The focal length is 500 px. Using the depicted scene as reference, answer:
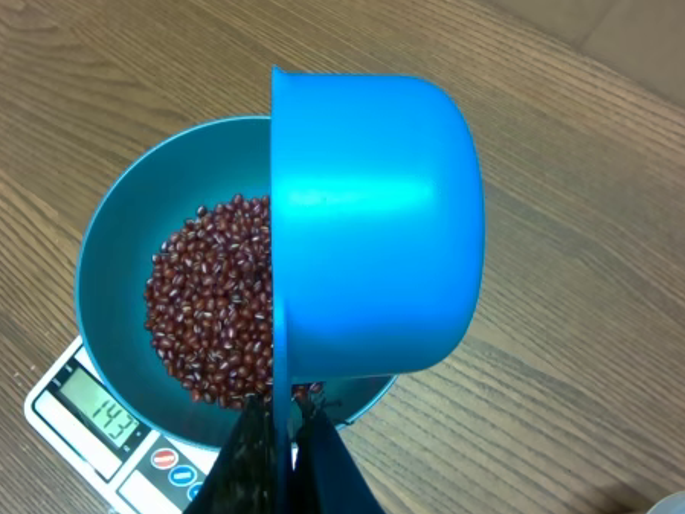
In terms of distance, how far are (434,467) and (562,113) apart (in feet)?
0.946

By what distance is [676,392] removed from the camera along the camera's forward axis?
1.118 feet

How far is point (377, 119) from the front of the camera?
8.2 centimetres

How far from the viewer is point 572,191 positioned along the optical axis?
0.385m

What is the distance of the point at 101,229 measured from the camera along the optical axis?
0.778ft

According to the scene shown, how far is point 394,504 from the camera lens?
0.299 meters

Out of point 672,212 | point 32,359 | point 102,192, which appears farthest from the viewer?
point 672,212

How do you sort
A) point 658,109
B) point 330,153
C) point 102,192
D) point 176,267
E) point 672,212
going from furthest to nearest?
point 658,109
point 672,212
point 102,192
point 176,267
point 330,153

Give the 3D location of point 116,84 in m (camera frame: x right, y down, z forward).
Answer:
(-0.181, -0.138, 0.378)

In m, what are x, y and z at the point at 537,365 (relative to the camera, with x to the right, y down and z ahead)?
(0.127, 0.071, 0.337)

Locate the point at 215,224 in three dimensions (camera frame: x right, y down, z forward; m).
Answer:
(-0.076, -0.019, 0.290)

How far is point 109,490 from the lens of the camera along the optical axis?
0.891 feet

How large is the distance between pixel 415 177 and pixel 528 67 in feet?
1.307

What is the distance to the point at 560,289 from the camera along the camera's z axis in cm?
35.7

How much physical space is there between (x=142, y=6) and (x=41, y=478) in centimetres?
37.0

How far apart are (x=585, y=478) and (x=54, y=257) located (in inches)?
14.69

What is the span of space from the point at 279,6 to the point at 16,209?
27.1 centimetres

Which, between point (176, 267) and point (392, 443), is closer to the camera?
point (176, 267)

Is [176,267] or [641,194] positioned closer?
[176,267]

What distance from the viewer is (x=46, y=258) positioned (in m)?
0.325

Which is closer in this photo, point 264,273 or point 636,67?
point 264,273

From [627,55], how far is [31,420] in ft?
1.666

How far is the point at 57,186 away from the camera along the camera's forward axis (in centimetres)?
34.4
